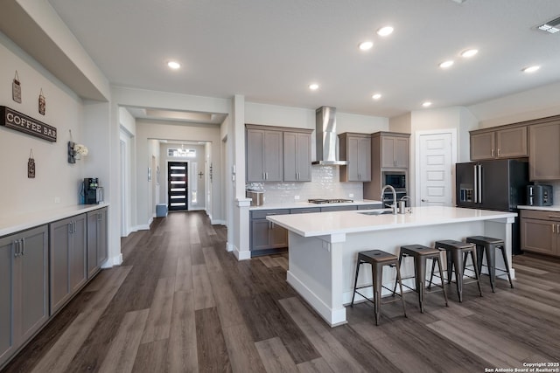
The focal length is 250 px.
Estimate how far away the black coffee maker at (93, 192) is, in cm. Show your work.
Edge pixels: (93, 177), (93, 204)
Real size ≈ 37.0 cm
Size in pixels = 204 − 177 = 27 px
Distance from the camera = focal length × real size / size in pixels = 250 × 37.0 / 27 = 342.6 cm
